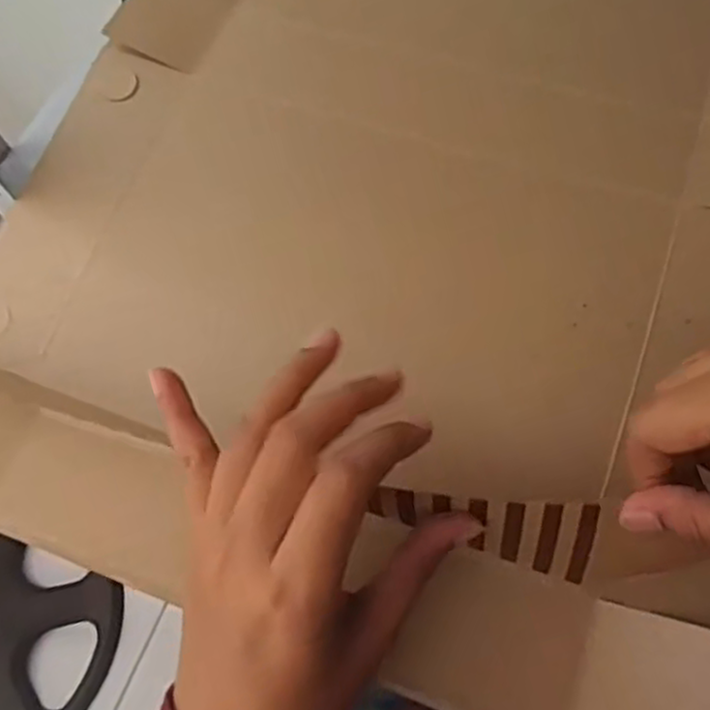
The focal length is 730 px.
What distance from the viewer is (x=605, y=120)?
36.7 cm

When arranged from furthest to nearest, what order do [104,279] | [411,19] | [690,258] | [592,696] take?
[411,19] > [104,279] > [690,258] > [592,696]

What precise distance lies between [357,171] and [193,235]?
0.295 feet

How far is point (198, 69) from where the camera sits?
0.407m

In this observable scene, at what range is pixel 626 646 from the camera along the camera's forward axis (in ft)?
0.919

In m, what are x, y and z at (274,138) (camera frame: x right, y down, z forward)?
(-0.042, -0.117, 0.390)

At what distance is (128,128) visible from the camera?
1.306 ft

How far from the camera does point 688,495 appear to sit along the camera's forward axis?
0.770 ft

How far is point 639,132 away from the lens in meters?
0.358

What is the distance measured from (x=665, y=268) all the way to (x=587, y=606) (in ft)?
0.499

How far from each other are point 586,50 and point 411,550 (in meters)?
0.294

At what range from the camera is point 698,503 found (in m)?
0.232

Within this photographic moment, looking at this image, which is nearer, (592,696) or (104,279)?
(592,696)

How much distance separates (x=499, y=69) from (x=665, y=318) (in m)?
0.173

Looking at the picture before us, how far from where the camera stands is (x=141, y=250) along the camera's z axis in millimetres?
372

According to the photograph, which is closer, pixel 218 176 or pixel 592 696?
pixel 592 696

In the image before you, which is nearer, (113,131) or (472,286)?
(472,286)

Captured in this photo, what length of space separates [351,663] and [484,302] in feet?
0.541

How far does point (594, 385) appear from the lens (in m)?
0.311

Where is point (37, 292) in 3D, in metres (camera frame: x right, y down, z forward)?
(-0.156, -0.032, 0.375)

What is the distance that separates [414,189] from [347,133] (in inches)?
2.01

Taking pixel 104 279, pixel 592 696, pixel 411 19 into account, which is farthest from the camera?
pixel 411 19

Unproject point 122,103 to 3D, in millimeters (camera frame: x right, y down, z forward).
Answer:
(-125, -138, 402)
